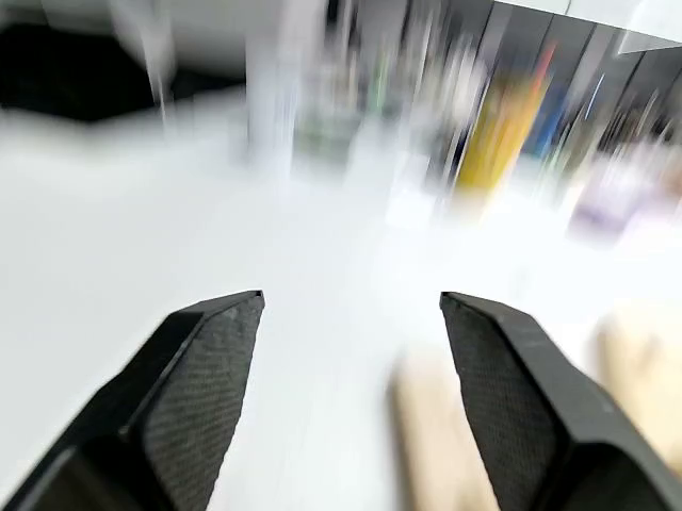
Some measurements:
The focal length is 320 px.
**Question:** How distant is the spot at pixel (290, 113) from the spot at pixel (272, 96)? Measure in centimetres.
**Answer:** The 3D distance between the spot at pixel (272, 96) and the spot at pixel (290, 113) comes to 3.7 centimetres.

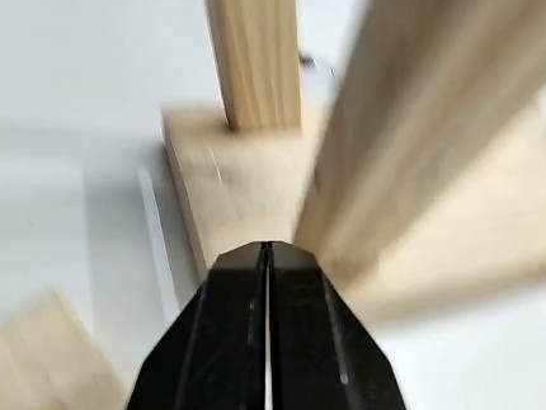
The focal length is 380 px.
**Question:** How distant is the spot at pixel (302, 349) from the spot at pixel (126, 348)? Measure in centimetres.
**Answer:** The 3D distance between the spot at pixel (126, 348) and the spot at pixel (302, 349) comes to 9.8 centimetres.

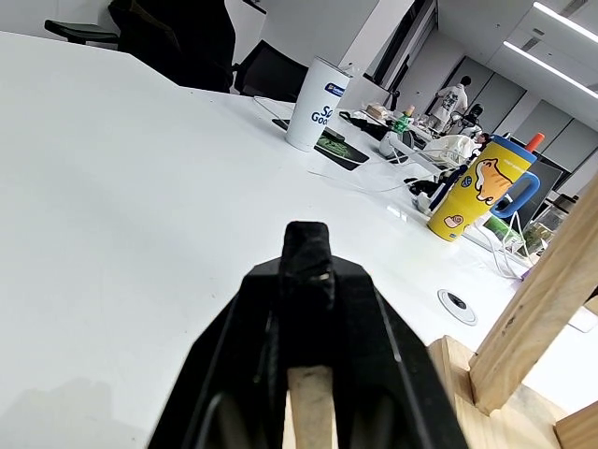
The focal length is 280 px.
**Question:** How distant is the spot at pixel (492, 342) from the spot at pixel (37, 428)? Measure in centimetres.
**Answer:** The 3D distance between the spot at pixel (37, 428) and the spot at pixel (492, 342) comes to 27.5 centimetres.

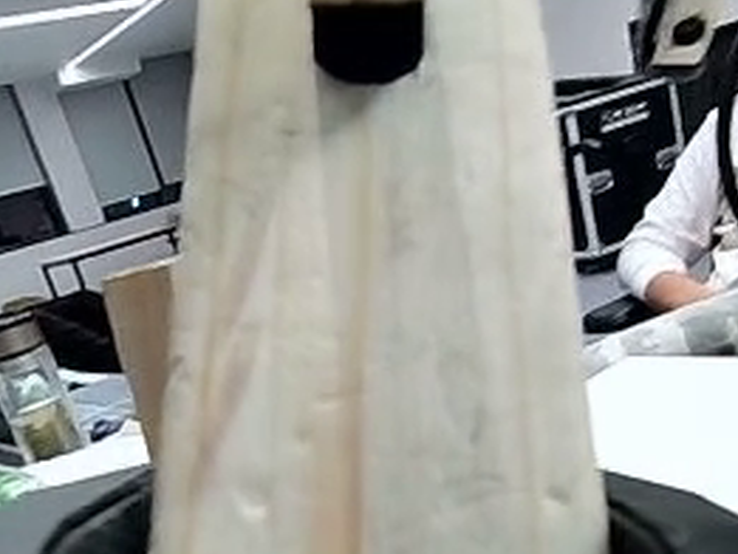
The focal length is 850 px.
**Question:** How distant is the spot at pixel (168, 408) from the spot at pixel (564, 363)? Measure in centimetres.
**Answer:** The 3D distance between the spot at pixel (564, 363) and the spot at pixel (168, 408) comes to 3.8 centimetres.

